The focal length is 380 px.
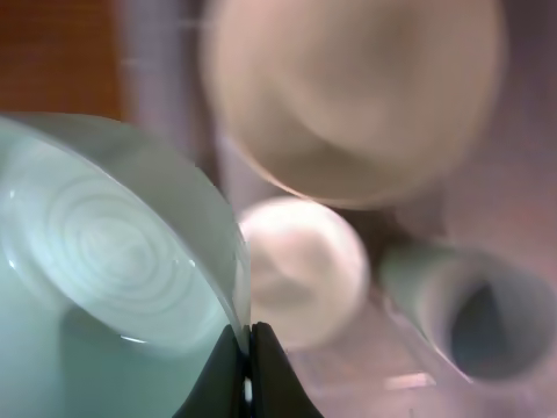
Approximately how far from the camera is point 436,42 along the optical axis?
0.964ft

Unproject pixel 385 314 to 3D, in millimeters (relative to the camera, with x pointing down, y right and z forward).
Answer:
(102, 103, 373)

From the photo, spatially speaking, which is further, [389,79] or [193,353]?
[389,79]

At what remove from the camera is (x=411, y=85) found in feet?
1.026

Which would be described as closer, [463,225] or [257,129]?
[257,129]

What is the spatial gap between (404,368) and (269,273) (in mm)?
170

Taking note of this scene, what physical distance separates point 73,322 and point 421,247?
275 millimetres

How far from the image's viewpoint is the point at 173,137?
1.069 feet

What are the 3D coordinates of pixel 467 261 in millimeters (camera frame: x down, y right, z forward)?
(35, 123, 254)

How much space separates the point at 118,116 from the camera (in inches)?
12.49

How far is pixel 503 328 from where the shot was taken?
0.264 metres

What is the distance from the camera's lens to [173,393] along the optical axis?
0.431 ft

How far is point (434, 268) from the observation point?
0.266m

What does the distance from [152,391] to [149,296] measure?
1.39 inches

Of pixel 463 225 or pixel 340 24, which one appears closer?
pixel 340 24

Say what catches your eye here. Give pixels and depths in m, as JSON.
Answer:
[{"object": "pale green bowl", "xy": [53, 267], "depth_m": 0.131}]

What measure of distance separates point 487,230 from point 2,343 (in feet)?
1.289

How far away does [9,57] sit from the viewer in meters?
0.299
